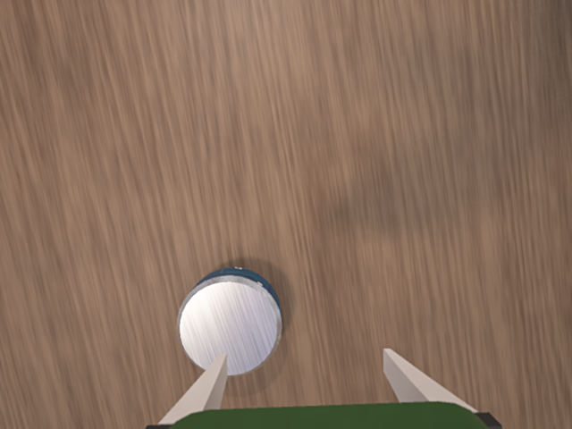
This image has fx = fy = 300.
Q1. Is it the case that the can seen at (x=231, y=321) lies farther from the camera than pixel (x=373, y=287)? Return a boolean.
A1. False

Q2. Compute the norm of the vector from pixel (x=349, y=216) to the can seen at (x=231, y=321). Measure in cm. Answer in a sentence.
A2. Going straight from pixel (x=349, y=216) to the can seen at (x=231, y=321) covers 13.5 cm.

Q3. Is the gap between the camera and pixel (x=23, y=159) smaller than 40 cm? Return a boolean.
A3. True

Q4. Is pixel (x=349, y=216) less than 40 cm out from the lens? Return a boolean.
A4. True

Q5. Find the distance between pixel (x=23, y=159) and pixel (x=326, y=400). Measure in cm. Answer in a sentence.
A5. The distance of pixel (x=23, y=159) from pixel (x=326, y=400) is about 34.6 cm.

Q6. Depth estimate for pixel (x=34, y=243), please. Measure in cm. Answer in a sentence.
A6. Pixel (x=34, y=243) sits 26.4 cm from the camera.

Q7. depth from camera for pixel (x=326, y=400)
Measure in cm. Answer in a sentence.
A7. Along the camera's viewing axis, pixel (x=326, y=400) is 28.6 cm out.

Q8. How far away does pixel (x=63, y=192) sit from the point where this was shot, in cm? Answer in a sentence.
A8. From the look of it, pixel (x=63, y=192) is 26.2 cm from the camera.

